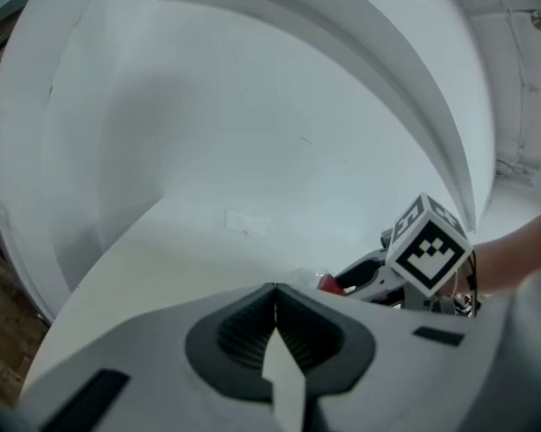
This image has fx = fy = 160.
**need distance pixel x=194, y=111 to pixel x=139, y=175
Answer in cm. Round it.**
23

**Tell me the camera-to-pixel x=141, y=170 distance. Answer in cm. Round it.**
34

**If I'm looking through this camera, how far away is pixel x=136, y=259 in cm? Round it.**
19

